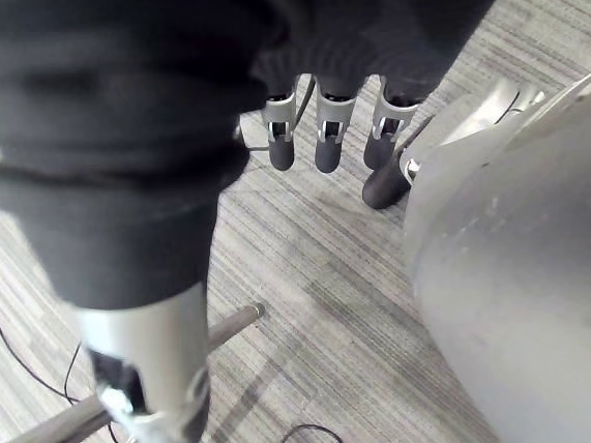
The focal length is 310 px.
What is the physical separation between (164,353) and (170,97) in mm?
62

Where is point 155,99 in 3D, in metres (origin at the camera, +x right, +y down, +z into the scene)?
(-0.021, -0.018, 0.047)

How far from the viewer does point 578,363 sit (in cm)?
9.2

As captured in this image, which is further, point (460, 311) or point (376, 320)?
point (376, 320)

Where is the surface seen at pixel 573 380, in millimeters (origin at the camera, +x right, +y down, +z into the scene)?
(82, 47, 94)

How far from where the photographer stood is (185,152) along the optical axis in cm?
5.4

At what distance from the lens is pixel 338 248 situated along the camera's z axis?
0.603 meters

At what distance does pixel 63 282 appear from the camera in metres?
0.061

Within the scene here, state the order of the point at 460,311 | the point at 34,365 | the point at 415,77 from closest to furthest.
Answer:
the point at 415,77 → the point at 460,311 → the point at 34,365

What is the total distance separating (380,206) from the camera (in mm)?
576

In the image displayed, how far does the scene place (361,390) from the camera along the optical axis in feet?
1.951

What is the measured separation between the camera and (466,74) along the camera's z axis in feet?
1.802

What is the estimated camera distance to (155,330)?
0.236ft

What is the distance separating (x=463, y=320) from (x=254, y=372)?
58.8 centimetres

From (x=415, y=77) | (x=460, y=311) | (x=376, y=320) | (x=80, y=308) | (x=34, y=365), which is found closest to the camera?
(x=80, y=308)

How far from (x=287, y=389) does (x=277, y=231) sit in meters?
0.319

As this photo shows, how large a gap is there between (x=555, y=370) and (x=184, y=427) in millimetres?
117

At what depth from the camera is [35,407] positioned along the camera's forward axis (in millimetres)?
789

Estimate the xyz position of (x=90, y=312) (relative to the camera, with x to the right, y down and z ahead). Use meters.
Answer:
(-0.043, 0.019, 0.065)

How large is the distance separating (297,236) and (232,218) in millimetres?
144

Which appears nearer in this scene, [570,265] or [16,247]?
[570,265]

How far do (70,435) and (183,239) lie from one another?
0.357 m

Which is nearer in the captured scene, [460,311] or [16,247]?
[460,311]
